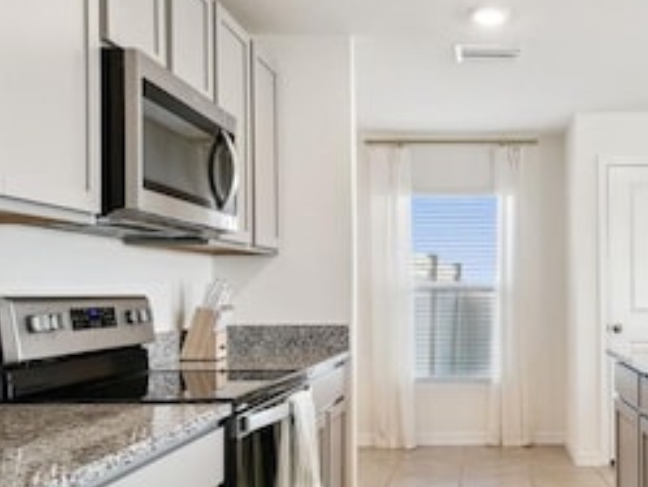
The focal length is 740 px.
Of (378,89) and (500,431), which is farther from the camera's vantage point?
(500,431)

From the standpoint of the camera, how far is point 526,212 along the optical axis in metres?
5.34

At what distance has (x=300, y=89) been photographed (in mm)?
3544

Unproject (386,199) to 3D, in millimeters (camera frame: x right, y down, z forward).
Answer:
(486, -320, 5443)

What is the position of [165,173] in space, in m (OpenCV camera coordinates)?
(-0.42, -0.20, 2.27)

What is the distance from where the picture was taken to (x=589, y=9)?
2.94m

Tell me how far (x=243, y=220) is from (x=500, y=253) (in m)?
2.77

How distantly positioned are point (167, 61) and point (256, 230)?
0.90 metres

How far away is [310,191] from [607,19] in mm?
1518

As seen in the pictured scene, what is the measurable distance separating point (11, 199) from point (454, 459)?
382 cm

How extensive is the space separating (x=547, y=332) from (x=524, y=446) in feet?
2.82

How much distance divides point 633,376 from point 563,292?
259cm

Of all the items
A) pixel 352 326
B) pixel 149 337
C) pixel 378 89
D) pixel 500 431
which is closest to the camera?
pixel 149 337

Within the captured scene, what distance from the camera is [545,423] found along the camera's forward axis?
528 centimetres

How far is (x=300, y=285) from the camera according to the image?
11.3 feet

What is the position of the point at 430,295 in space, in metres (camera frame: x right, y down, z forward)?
(0.81, 0.39, 5.45)

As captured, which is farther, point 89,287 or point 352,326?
point 352,326

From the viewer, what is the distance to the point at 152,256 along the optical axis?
3.11 metres

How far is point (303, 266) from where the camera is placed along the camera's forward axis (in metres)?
3.46

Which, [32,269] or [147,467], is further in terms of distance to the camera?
[32,269]

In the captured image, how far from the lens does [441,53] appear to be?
3653 mm

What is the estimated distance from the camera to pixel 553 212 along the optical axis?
5.33 metres

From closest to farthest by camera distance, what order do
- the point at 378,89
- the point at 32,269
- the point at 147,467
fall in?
the point at 147,467, the point at 32,269, the point at 378,89
